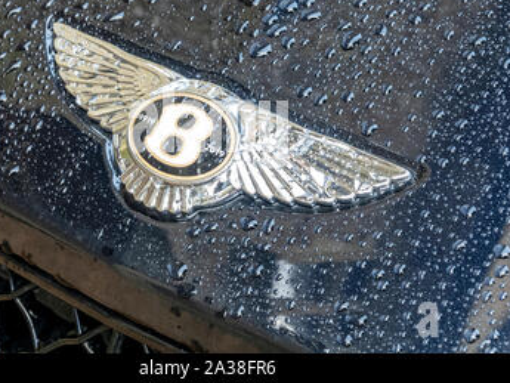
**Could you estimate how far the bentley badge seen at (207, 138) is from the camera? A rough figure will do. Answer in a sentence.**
Measured from the camera, the bentley badge seen at (207, 138) is 49 cm away.

